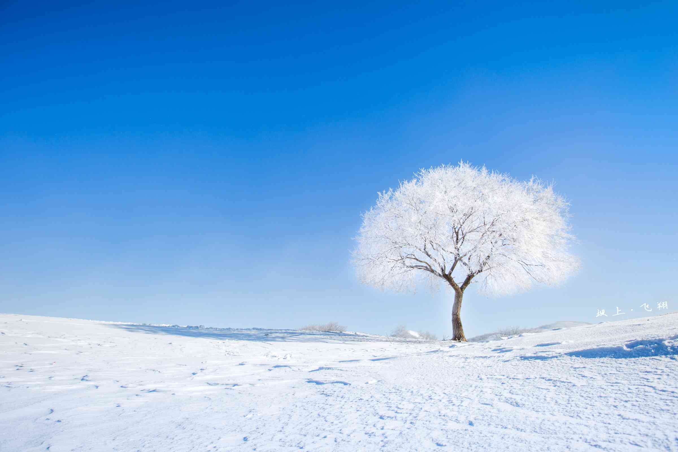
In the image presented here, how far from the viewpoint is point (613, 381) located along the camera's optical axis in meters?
3.08

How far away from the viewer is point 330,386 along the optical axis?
14.7 ft

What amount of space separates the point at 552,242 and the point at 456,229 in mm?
4756

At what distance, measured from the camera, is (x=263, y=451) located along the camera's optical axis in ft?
8.85

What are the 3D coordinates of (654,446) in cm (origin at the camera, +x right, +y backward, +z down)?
(167, -197, 117)

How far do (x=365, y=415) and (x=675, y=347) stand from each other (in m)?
3.08

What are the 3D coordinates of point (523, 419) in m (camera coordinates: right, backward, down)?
(1.28, -2.59, 1.35)

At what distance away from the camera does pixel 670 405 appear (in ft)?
7.93

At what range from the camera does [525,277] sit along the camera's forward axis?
17500 mm

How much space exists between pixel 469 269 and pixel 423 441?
1591cm

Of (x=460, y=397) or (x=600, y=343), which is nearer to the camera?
(x=460, y=397)

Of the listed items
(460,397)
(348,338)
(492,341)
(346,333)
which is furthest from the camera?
(346,333)

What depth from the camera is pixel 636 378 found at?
9.95 feet

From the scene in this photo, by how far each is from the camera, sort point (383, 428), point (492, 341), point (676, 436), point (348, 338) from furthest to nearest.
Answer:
point (348, 338) > point (492, 341) > point (383, 428) > point (676, 436)

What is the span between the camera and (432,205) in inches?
671

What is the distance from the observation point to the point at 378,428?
2814 millimetres

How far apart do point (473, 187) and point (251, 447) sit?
16804 millimetres

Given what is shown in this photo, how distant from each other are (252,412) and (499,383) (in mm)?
2472

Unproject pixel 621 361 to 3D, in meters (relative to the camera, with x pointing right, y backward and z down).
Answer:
(2.71, -3.57, 1.30)

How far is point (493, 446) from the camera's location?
7.40 feet

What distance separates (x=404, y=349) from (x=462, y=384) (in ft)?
23.8

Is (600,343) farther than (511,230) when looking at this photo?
No
